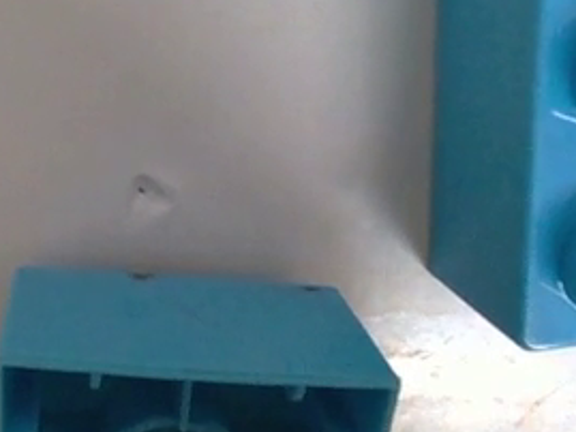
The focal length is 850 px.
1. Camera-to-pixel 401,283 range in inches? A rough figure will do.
About 4 inches
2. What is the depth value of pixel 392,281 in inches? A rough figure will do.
About 4 inches
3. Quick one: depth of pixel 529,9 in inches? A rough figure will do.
About 3 inches
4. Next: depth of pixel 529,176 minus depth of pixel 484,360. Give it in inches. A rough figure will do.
About -1 inch
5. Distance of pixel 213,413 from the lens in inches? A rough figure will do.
About 3 inches
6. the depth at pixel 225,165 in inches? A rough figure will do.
About 3 inches
